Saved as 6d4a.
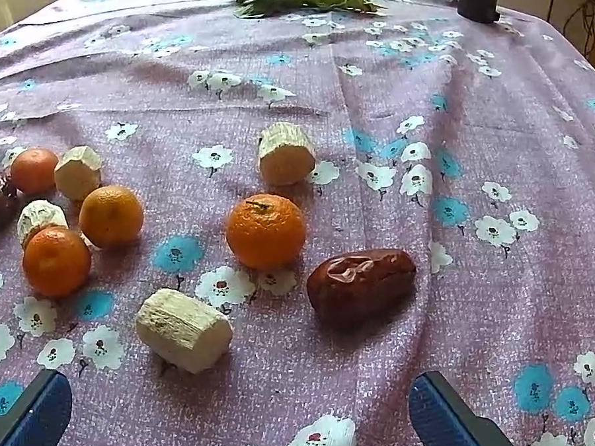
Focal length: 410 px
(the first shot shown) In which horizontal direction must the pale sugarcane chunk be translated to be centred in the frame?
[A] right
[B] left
A
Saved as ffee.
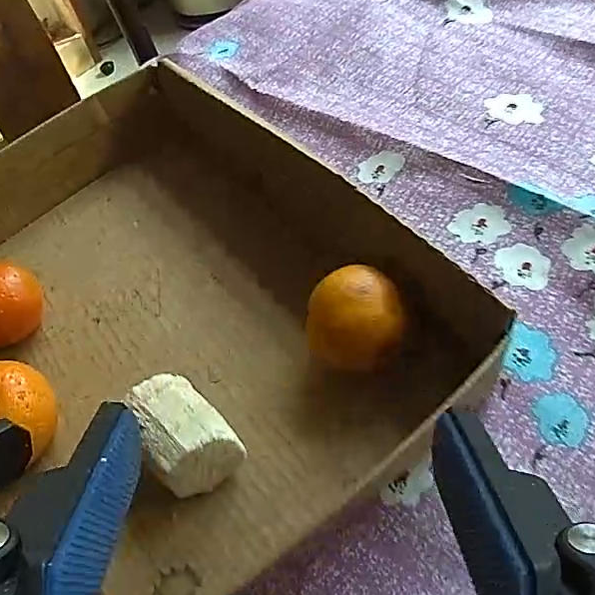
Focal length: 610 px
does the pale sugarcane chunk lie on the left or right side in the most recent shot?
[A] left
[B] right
A
